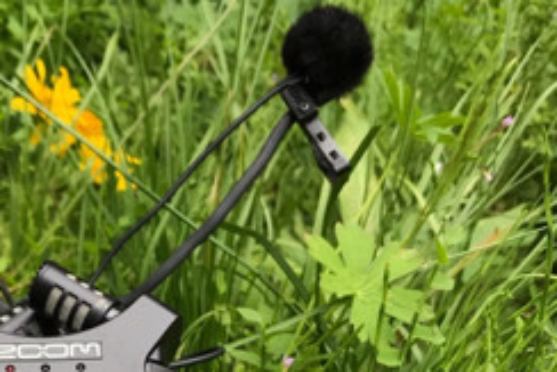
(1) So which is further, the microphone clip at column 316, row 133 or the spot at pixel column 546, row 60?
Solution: the spot at pixel column 546, row 60
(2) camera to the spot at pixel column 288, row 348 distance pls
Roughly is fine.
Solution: 51cm
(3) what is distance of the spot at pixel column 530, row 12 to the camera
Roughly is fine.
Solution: 59cm
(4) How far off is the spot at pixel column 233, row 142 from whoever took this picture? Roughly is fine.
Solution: 56cm
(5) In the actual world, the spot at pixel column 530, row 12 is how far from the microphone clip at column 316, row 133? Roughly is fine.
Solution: 13cm
